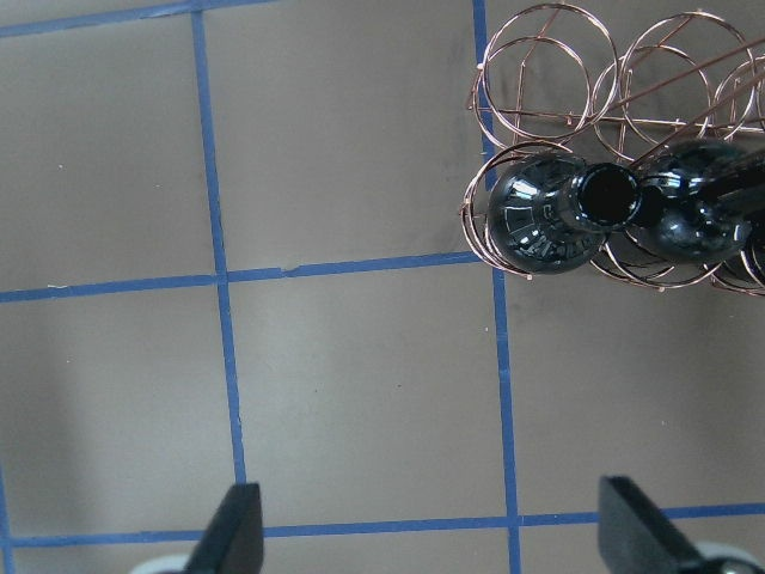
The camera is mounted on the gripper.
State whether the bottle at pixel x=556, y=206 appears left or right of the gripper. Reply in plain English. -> Horizontally, the bottle at pixel x=556, y=206 is offset from the gripper to the right.
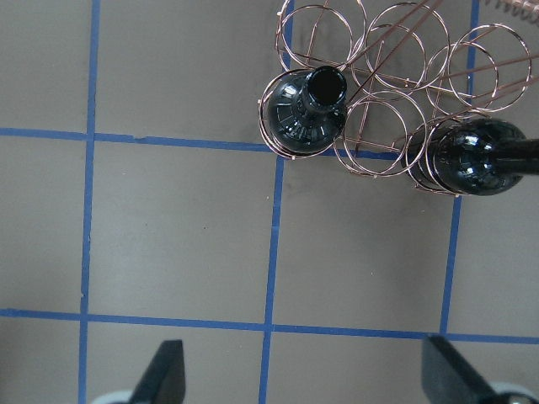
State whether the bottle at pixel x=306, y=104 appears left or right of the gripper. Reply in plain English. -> Horizontally, the bottle at pixel x=306, y=104 is offset from the gripper to the right.
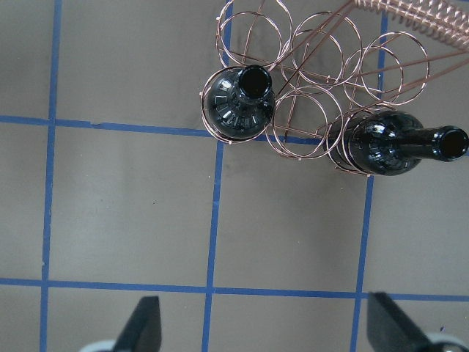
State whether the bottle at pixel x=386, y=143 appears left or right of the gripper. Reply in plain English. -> Horizontally, the bottle at pixel x=386, y=143 is offset from the gripper to the right.
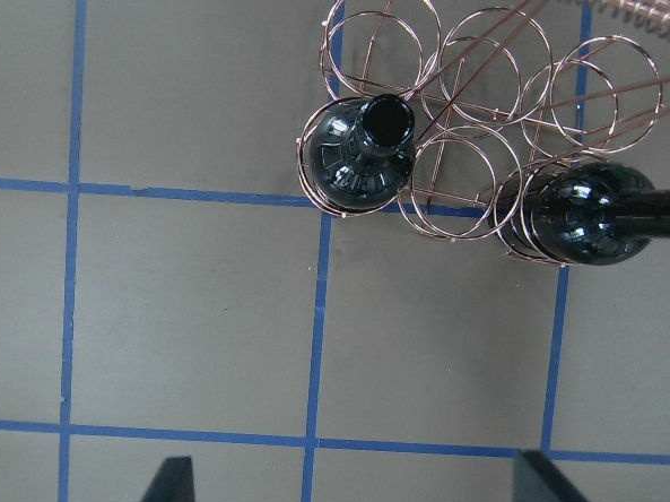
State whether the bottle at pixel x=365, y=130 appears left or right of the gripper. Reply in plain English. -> Horizontally, the bottle at pixel x=365, y=130 is offset from the gripper to the right.
